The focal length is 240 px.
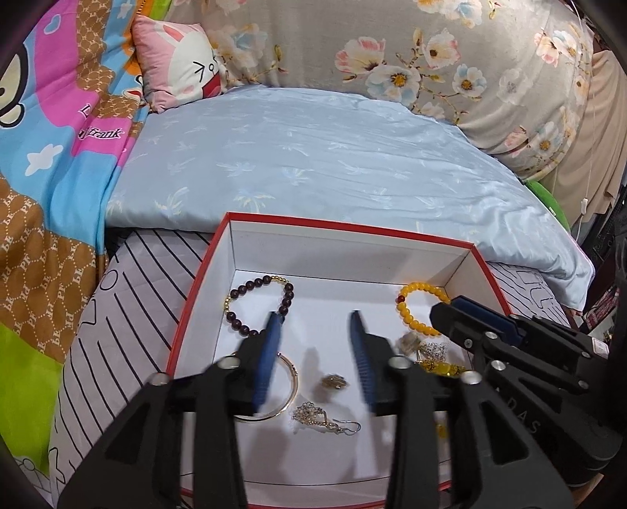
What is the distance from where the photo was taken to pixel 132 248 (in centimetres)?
20.6

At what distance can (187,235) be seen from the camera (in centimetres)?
23.3

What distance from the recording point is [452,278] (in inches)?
8.89

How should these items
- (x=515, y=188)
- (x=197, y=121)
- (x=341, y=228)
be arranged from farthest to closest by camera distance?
1. (x=515, y=188)
2. (x=197, y=121)
3. (x=341, y=228)

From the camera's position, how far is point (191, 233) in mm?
236

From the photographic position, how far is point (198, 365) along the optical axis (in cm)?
12.3

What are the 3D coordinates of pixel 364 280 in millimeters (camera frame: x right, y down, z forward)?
(48, 25, 225)

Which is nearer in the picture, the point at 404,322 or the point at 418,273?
the point at 404,322

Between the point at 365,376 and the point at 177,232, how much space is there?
0.783 feet

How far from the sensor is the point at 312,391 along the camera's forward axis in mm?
148

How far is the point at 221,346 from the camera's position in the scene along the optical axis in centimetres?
16.1

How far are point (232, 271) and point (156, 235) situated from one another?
10.9 centimetres

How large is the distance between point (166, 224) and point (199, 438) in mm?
225

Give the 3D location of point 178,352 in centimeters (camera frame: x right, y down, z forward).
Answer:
(-6.6, 4.8, 9.8)

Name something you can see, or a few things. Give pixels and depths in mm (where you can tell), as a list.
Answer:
- small gold earring (334, 382): 152 mm
- red-rimmed box (392, 234): 191 mm
- dark bead bracelet (259, 304)

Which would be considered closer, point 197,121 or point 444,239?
point 444,239

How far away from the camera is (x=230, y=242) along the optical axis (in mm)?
186

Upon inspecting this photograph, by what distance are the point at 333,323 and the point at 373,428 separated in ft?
0.30
